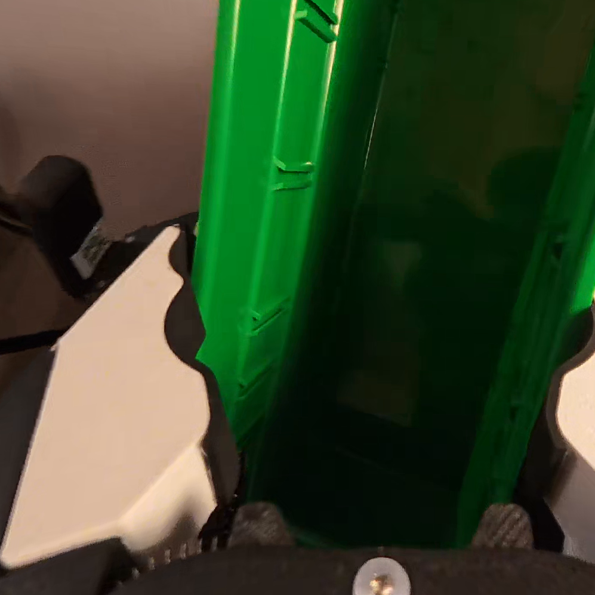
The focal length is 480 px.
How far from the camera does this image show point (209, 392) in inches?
3.22

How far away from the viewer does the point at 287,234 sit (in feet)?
0.524

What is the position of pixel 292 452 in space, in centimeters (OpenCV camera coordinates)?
(0.1, 6.6, 21.9)

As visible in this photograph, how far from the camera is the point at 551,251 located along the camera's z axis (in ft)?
0.395

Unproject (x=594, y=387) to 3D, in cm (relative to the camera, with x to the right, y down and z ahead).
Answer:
(4.9, 1.5, 7.3)

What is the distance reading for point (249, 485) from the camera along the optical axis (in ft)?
0.632

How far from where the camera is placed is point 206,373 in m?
0.085

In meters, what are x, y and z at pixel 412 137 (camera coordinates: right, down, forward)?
(0.048, -0.067, 0.186)

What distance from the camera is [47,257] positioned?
342 millimetres

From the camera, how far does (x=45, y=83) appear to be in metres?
0.546

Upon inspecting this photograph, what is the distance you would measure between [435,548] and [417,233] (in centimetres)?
12.9

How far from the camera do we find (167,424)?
0.078m

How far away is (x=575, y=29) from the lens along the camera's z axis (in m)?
0.150
